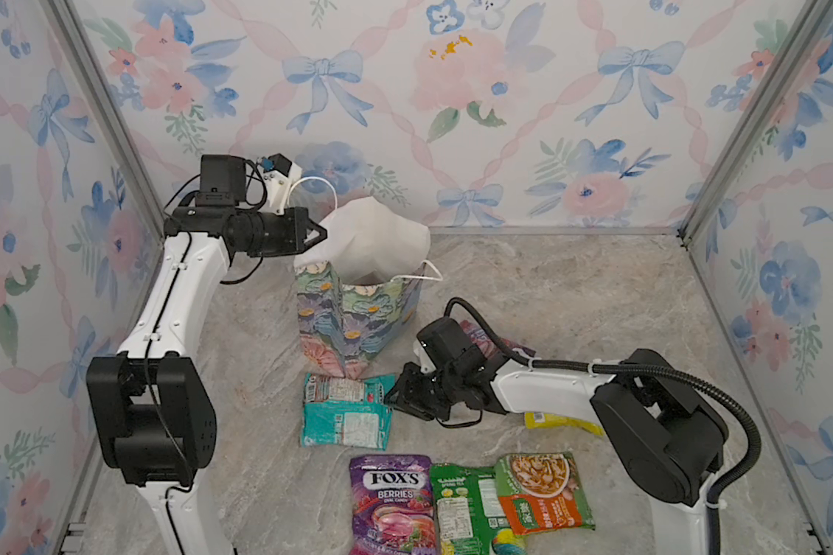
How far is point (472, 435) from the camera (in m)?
0.932
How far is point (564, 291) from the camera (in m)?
1.135
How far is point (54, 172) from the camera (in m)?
0.885
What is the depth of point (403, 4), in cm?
90.3
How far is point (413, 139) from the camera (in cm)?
109.6
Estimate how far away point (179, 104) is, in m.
1.028
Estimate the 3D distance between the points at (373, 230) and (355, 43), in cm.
32.8
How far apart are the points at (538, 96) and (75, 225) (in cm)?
85.5
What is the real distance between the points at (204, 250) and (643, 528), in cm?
75.2
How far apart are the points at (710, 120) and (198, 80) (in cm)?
96.2
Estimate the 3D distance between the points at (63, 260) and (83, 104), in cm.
28.8
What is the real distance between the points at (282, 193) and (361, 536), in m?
0.519
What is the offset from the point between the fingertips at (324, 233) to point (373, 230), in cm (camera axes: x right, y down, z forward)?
7.7, -0.8, 3.2
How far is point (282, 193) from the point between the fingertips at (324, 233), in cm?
10.9
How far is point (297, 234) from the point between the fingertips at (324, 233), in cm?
11.2
